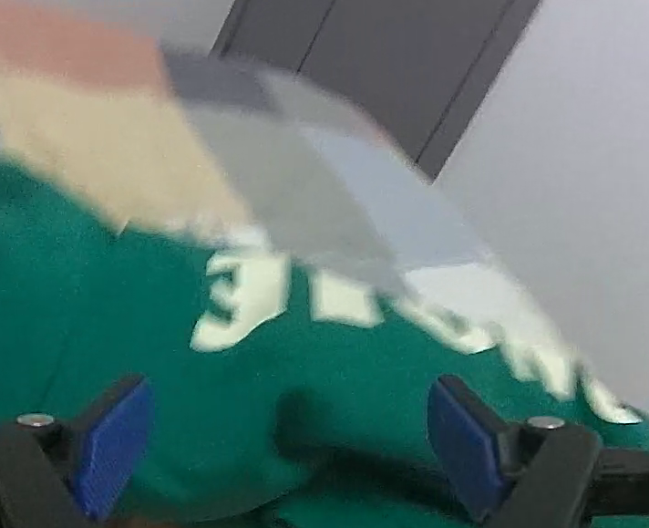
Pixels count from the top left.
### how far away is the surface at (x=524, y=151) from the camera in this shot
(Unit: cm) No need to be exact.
roughly 130 cm

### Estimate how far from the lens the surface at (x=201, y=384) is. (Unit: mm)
roughly 298 mm

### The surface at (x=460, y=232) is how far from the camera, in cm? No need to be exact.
roughly 86 cm

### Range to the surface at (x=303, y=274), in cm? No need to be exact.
roughly 43 cm

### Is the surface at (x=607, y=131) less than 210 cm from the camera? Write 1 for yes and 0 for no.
1

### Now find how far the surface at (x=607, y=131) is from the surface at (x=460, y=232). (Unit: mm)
roughly 499 mm

